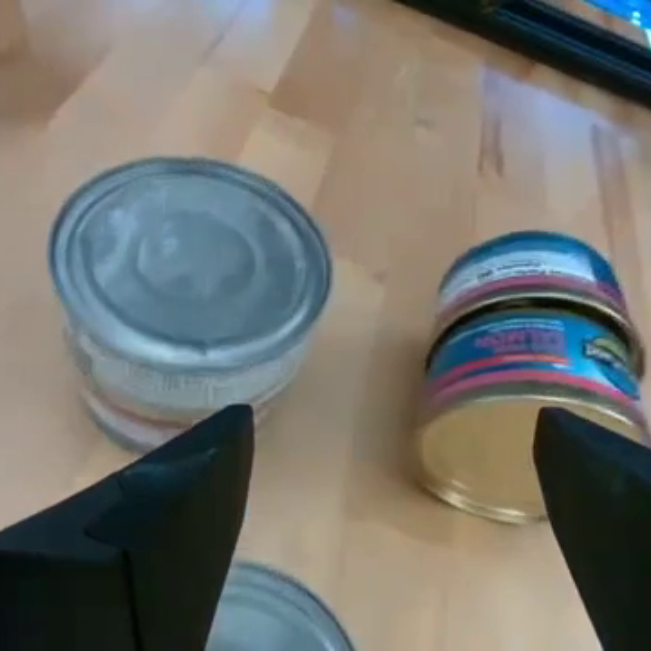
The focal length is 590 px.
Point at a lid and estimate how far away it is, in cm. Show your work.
Pixel: (188, 252)
Opposite edges: (51, 263), (330, 263)
Size in pixels = 330 - 51 = 279 px
True size ≈ 8.3 cm
Depth = focal length · true size / size in pixels = 590 · 8.3 / 279 = 17.6 cm
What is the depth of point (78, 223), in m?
0.170
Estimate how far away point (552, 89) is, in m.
0.488
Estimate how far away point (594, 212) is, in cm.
39.8
